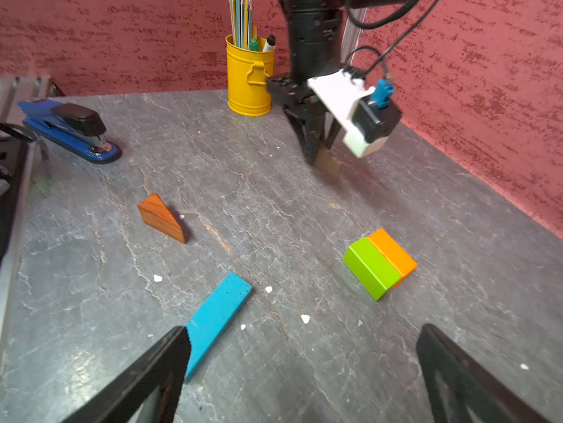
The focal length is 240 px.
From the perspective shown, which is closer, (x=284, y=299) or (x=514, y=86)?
(x=284, y=299)

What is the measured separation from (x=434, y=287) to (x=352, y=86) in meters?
0.248

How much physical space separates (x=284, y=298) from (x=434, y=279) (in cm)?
19.9

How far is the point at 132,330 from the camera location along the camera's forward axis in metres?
0.227

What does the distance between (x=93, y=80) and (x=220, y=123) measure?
300 mm

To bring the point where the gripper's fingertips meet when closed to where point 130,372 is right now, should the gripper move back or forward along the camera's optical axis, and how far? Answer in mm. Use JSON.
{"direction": "back", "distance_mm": 22}

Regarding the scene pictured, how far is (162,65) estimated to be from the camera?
0.557 meters

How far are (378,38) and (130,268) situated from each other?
2.465ft

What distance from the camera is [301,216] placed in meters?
0.338

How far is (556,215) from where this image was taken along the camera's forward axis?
1.289 ft

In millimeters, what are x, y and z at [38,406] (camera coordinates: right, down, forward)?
(-176, 133, 190)

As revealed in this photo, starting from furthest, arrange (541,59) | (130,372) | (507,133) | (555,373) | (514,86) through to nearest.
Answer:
(507,133) → (514,86) → (541,59) → (555,373) → (130,372)

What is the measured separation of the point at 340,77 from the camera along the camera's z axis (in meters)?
0.226

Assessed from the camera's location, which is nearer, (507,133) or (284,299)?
(284,299)

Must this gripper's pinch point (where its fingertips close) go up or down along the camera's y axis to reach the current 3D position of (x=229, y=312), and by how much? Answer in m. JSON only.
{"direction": "down", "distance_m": 0.039}

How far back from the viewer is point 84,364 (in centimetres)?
20.8

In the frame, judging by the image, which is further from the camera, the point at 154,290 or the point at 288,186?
the point at 288,186

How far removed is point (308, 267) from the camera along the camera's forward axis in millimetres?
288

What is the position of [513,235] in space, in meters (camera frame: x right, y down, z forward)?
(0.388, 0.038, 0.366)

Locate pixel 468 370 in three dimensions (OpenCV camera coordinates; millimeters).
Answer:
(57, 45, 68)

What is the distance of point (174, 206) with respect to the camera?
324 mm

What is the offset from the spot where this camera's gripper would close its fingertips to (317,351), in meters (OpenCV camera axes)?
(0.027, 0.077, 0.134)

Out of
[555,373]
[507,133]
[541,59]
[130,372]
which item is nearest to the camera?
[130,372]

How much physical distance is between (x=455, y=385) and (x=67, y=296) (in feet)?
1.003

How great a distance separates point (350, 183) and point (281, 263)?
0.636ft

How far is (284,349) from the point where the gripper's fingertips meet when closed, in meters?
0.151

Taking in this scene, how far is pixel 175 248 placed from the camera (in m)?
0.285
